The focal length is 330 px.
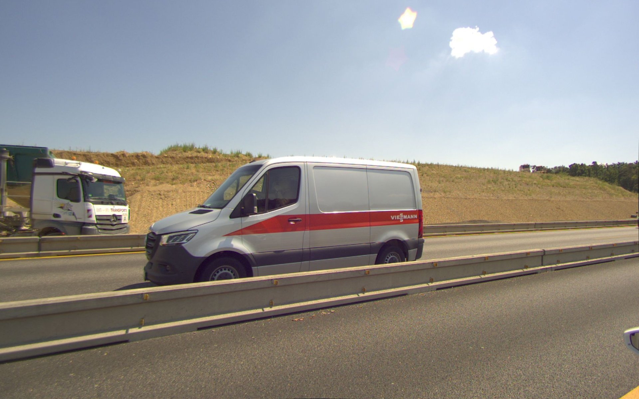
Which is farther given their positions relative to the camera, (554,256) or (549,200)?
(549,200)

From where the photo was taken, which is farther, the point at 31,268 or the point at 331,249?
the point at 31,268

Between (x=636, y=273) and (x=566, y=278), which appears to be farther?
(x=636, y=273)

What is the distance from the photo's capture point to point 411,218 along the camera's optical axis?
6681 mm

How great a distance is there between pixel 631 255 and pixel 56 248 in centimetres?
1659

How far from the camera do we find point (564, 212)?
6819 cm

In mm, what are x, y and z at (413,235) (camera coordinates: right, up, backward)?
(1864, -665, -6670)

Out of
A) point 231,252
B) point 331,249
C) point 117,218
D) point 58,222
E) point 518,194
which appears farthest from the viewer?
point 518,194

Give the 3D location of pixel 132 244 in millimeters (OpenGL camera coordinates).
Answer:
(-5550, -1211, -9628)

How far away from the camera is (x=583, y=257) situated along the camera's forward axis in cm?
868

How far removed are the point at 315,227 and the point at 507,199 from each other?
2763 inches

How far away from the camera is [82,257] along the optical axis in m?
8.26

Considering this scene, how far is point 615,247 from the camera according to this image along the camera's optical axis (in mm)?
9917

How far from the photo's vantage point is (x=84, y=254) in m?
8.59

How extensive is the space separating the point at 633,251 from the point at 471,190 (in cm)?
5681

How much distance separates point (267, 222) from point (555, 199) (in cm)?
8837

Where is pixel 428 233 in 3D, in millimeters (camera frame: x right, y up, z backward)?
(2252, -648, -6925)

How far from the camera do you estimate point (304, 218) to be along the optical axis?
17.8 feet

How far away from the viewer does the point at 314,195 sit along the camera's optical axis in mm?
6110

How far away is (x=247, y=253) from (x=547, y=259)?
7176mm

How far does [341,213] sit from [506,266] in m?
3.94

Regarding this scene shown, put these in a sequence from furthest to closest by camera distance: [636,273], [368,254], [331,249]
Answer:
[636,273] > [368,254] > [331,249]

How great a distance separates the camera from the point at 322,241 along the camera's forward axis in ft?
18.5
